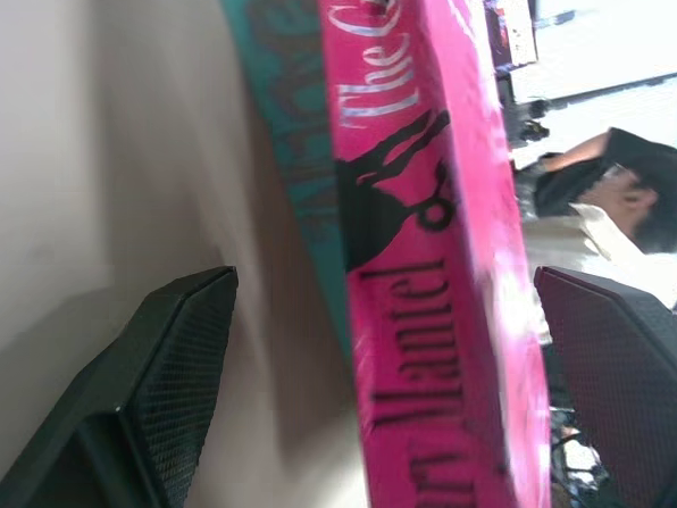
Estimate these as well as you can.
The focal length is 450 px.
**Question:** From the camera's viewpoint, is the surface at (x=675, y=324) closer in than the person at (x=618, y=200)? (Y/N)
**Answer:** Y

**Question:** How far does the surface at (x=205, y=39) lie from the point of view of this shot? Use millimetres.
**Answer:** approx. 120 millimetres

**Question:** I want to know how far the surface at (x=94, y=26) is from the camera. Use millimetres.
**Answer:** approx. 91 millimetres

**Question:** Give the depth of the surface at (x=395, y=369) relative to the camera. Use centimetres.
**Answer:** approx. 6.9 centimetres

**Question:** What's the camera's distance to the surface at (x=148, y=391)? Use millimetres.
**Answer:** approx. 62 millimetres

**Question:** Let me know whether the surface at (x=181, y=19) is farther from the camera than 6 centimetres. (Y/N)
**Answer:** Y

